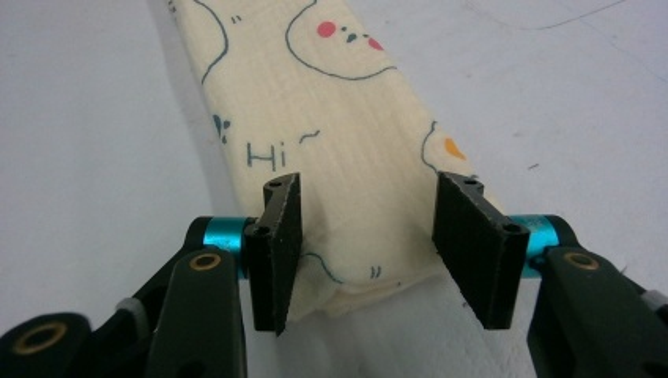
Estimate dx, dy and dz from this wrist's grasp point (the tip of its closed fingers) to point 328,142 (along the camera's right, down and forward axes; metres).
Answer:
(-0.010, -0.022, 0.000)

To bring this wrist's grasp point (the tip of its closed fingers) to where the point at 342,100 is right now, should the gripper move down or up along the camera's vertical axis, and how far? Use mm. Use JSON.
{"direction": "up", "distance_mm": 38}

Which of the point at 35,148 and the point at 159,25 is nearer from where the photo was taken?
the point at 35,148

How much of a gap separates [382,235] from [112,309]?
3.45 inches

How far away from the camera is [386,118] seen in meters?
0.11

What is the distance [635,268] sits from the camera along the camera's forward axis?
4.15 inches

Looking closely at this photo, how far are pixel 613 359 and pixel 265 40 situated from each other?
0.15 meters

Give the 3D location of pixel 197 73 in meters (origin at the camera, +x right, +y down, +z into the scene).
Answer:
(-0.060, -0.051, 0.151)

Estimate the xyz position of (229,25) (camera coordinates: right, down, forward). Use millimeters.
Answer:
(-48, -75, 157)

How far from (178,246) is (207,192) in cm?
2.2

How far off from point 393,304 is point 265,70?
0.10 m

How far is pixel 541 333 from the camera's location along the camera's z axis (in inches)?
2.57

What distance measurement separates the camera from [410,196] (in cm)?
10.0

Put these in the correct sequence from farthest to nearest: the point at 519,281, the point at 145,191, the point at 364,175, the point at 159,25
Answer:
the point at 159,25 → the point at 145,191 → the point at 364,175 → the point at 519,281

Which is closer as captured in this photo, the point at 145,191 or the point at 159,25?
the point at 145,191

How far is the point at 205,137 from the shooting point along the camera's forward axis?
139 mm

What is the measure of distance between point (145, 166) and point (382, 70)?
9.8 cm

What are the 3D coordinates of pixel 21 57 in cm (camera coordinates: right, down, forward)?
(-15.6, -6.6, 17.1)

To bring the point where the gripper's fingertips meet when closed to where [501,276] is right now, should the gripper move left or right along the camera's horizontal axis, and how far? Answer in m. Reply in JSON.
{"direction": "right", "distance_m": 0.024}

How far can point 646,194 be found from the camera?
0.12 meters

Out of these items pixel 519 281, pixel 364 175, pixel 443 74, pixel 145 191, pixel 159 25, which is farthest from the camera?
pixel 159 25

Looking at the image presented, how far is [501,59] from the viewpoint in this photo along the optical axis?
0.15 meters

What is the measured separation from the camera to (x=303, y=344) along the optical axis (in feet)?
0.33

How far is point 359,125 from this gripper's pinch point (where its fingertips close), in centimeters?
2.8

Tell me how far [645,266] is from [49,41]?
0.27 m

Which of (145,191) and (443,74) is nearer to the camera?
(145,191)

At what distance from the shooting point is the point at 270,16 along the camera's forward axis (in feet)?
0.51
